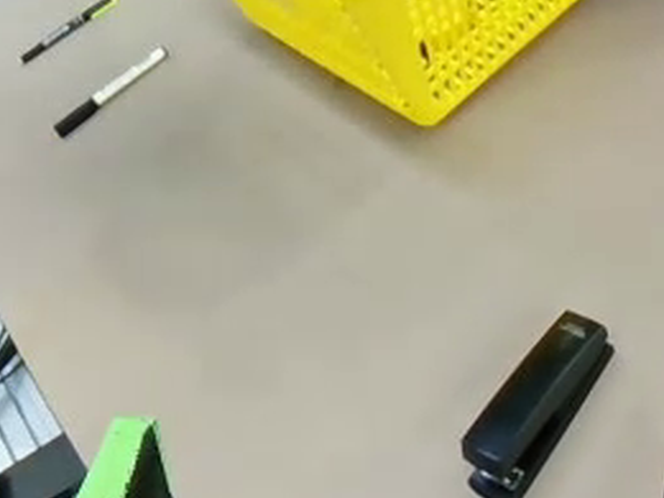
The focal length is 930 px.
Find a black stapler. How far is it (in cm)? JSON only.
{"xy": [512, 443], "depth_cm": 48.9}
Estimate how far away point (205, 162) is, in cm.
78.6
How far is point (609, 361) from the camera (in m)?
0.549
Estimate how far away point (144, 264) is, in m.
0.726
